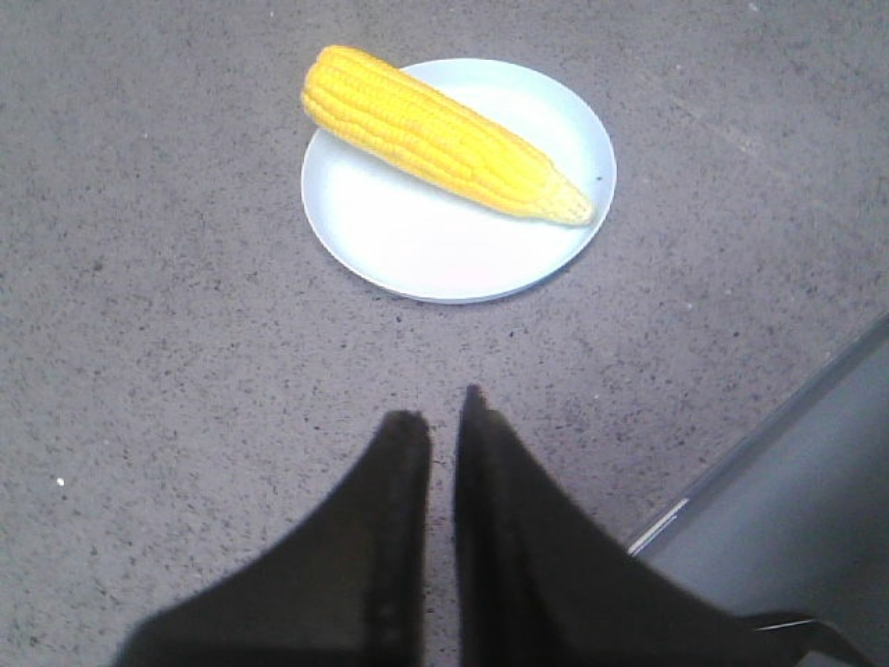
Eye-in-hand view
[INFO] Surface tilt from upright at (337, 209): 66 deg
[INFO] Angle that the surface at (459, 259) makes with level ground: 3 deg
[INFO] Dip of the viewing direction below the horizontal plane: 61 deg
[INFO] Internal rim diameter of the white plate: 17 cm
